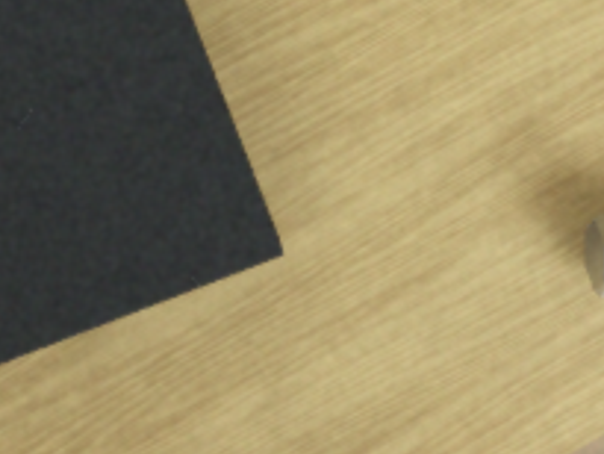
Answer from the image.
What distance is the box seen at (16, 163) from the camera at, in millimetres?
=> The photo places the box seen at (16, 163) at a depth of 364 millimeters.
Please report the distance between the lens and the point at (122, 104). Use millimetres.
=> Looking through the camera, the point at (122, 104) is about 363 millimeters away.
How far would I have to move to get from the point at (22, 240) to the box seen at (16, 163) in a straight line, in millimetres?
=> A string stretched from the point at (22, 240) to the box seen at (16, 163) would measure 23 millimeters.
what is distance of the point at (122, 190) to the camera
Use millimetres.
=> The camera is separated from the point at (122, 190) by 369 millimeters.
How far does the camera sit from the point at (22, 240), in millimetres?
=> In camera coordinates, the point at (22, 240) has a depth of 370 millimeters.
Where along the depth axis is the point at (452, 190), counting from the camera, in millimetres?
=> From the lens, the point at (452, 190) is about 407 millimeters away.
How far does the camera sit from the point at (555, 157), in millimetres?
=> The point at (555, 157) sits 407 millimeters from the camera.
Camera distance of the point at (443, 225), in millimetres?
=> Seen from the camera, the point at (443, 225) lies at a depth of 409 millimeters.
